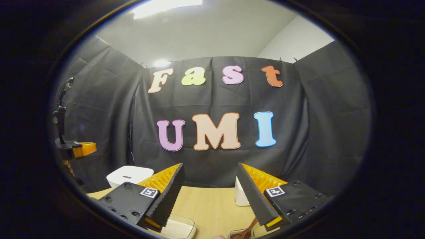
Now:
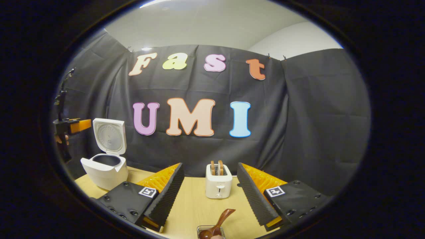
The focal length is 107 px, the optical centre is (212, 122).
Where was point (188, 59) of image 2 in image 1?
[206, 73]
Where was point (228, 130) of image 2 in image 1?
[254, 141]
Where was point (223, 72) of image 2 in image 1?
[242, 84]
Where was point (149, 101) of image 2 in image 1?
[174, 118]
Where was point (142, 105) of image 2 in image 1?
[166, 122]
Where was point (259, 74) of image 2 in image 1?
[277, 81]
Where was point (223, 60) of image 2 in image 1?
[240, 71]
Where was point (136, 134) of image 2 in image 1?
[163, 151]
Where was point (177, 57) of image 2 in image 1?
[194, 72]
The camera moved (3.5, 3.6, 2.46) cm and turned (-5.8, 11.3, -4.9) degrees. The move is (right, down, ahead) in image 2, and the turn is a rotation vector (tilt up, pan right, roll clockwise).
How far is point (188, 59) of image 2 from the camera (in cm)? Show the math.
Match in image 1: (206, 73)
Lens distortion: too large to triangulate
Depth by eye ≈ 82.9 cm
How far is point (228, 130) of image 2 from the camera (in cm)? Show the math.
Match in image 1: (254, 141)
Lens distortion: too large to triangulate
Depth by eye ≈ 78.7 cm
